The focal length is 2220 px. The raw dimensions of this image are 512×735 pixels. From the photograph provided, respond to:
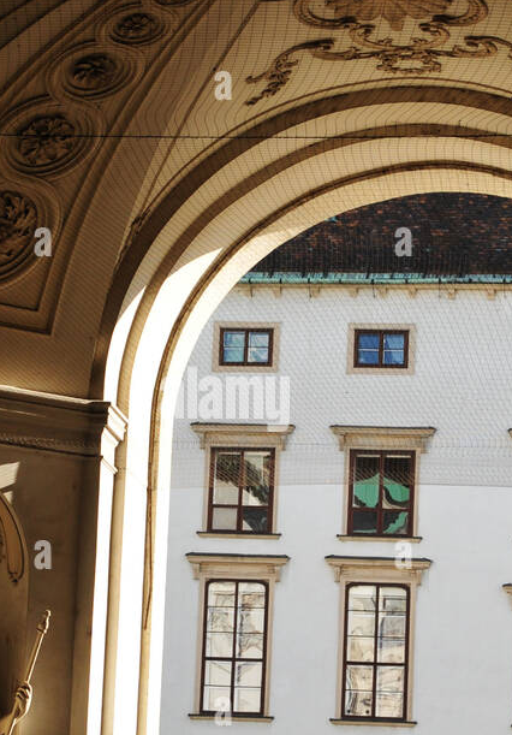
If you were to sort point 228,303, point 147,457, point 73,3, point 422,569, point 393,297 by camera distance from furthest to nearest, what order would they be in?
point 422,569 > point 228,303 > point 393,297 > point 147,457 > point 73,3

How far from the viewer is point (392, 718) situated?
1590 inches

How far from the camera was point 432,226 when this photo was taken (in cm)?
2967

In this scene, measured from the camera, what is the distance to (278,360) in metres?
30.0

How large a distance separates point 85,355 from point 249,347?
14601 millimetres

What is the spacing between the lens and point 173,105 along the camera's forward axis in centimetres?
1587

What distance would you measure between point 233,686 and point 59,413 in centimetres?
2549

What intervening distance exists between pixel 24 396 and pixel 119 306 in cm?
104

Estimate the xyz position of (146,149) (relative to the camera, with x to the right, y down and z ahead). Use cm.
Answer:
(-80, -157, 1613)

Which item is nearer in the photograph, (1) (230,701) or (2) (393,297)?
(2) (393,297)

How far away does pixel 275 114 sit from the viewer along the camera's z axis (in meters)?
17.0

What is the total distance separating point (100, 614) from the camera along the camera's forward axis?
1621 centimetres

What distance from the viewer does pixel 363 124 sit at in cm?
1743

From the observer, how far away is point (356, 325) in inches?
892

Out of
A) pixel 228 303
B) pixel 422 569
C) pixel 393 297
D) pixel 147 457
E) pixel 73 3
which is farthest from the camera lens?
pixel 422 569

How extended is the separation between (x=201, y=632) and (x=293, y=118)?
25287mm

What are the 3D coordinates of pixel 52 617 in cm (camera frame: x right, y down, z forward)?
(-147, 180, 1590)

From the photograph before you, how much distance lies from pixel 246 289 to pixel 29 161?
45.3 ft

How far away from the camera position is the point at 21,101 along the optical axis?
50.1 ft

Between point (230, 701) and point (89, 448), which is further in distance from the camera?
point (230, 701)

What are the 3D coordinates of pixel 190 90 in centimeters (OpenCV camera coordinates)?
(-47, -196, 1582)

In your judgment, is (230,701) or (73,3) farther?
(230,701)

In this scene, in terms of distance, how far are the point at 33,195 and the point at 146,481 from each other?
2.95 meters
